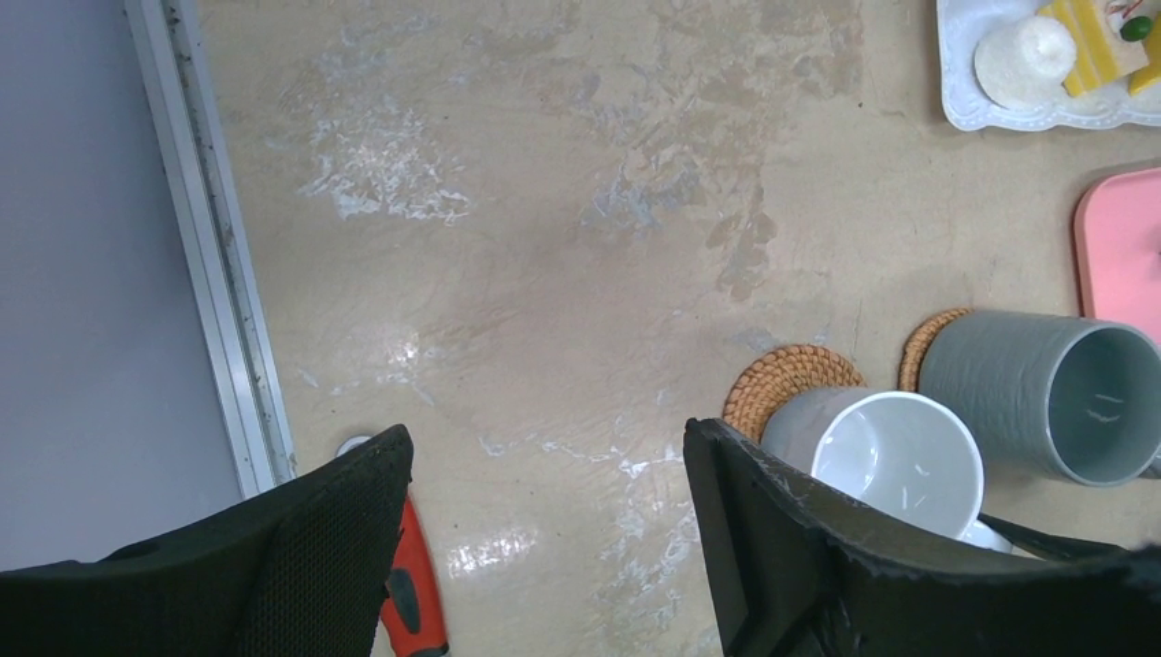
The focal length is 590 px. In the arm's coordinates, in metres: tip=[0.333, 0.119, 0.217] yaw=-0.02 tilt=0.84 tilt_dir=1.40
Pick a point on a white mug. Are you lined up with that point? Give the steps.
White mug: at (876, 441)
Where the gripper would land, going straight down: (519, 376)
Gap right in the picture ≈ 0.209 m
Gap up in the picture ≈ -0.039 m
Picture right, in the arm's axes = (cos(yaw), sin(yaw)) = (cos(-0.02), sin(-0.02)) = (1.000, -0.020)
Picture up, in the arm's axes = (-sin(yaw), cos(yaw)) = (0.020, 1.000)
Move = gap right · picture right + gap up · picture up = 0.209 · (1.000, -0.020) + (-0.039) · (0.020, 1.000) = (0.208, -0.043) m
Goal = tip + move = (0.333, 0.119) + (0.208, -0.043) = (0.541, 0.076) m
Distance to move = √(0.208² + (-0.043)²) = 0.212 m
Lined up (within 0.02 m)? 0.212 ≥ 0.02, so no
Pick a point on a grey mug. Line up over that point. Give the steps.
Grey mug: at (1046, 379)
Where the gripper would land, going straight down: (519, 376)
Gap right in the picture ≈ 0.272 m
Gap up in the picture ≈ 0.001 m
Picture right, in the arm's axes = (cos(yaw), sin(yaw)) = (cos(-0.02), sin(-0.02)) = (1.000, -0.020)
Picture up, in the arm's axes = (-sin(yaw), cos(yaw)) = (0.020, 1.000)
Move = gap right · picture right + gap up · picture up = 0.272 · (1.000, -0.020) + 0.001 · (0.020, 1.000) = (0.272, -0.004) m
Goal = tip + move = (0.333, 0.119) + (0.272, -0.004) = (0.605, 0.115) m
Distance to move = √(0.272² + (-0.004)²) = 0.272 m
Lined up to begin with (within 0.02 m)? 0.272 ≥ 0.02, so no
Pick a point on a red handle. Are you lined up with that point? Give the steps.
Red handle: at (412, 609)
Where the gripper would land, going straight down: (519, 376)
Gap right in the picture ≈ -0.060 m
Gap up in the picture ≈ -0.129 m
Picture right, in the arm's axes = (cos(yaw), sin(yaw)) = (cos(-0.02), sin(-0.02)) = (1.000, -0.020)
Picture up, in the arm's axes = (-sin(yaw), cos(yaw)) = (0.020, 1.000)
Move = gap right · picture right + gap up · picture up = -0.060 · (1.000, -0.020) + (-0.129) · (0.020, 1.000) = (-0.063, -0.128) m
Goal = tip + move = (0.333, 0.119) + (-0.063, -0.128) = (0.270, -0.009) m
Distance to move = √((-0.063)² + (-0.128)²) = 0.143 m
Lined up (within 0.02 m)? 0.143 ≥ 0.02, so no
